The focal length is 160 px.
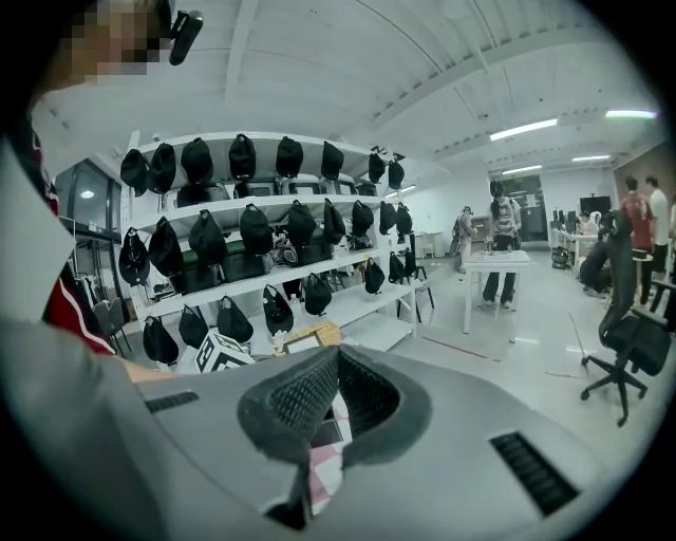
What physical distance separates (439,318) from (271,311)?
6.337ft

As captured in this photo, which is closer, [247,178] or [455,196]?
[247,178]

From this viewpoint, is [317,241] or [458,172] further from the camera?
[458,172]

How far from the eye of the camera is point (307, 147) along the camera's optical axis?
904 millimetres

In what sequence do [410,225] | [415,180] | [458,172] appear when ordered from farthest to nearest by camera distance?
[415,180]
[458,172]
[410,225]

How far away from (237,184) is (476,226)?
15.420 feet

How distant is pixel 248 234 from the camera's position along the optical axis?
2.153 ft

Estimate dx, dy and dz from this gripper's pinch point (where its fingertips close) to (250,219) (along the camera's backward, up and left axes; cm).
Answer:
(-53.5, 27.3, 38.1)

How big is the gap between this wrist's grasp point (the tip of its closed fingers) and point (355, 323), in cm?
178.6

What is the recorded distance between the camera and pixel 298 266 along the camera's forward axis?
1.046m

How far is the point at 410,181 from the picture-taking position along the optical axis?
13.755 feet

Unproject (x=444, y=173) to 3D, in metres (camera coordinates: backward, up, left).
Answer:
(-3.434, 2.540, -2.834)

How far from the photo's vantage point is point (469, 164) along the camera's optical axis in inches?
112.47

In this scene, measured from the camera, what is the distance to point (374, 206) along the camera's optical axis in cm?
131.8

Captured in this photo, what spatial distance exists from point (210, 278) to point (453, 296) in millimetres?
2932

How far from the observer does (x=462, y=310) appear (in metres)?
1.752

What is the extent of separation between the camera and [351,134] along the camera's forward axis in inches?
69.34

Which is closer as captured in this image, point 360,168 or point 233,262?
point 233,262

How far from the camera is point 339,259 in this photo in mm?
1015

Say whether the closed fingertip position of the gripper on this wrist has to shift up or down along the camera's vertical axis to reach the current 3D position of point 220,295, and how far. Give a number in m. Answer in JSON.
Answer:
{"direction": "down", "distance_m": 0.074}

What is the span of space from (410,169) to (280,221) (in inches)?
159.10

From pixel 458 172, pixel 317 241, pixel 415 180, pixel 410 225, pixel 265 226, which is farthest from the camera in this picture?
pixel 415 180

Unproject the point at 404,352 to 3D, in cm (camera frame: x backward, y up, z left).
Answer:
(-135.1, -79.6, -62.5)

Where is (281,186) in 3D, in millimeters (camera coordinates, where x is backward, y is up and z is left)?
(-969, 552, 380)

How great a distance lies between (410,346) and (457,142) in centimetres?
378.4

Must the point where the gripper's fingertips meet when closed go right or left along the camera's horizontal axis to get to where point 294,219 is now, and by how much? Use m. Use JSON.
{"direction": "left", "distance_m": 0.216}

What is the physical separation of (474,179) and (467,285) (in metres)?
3.550
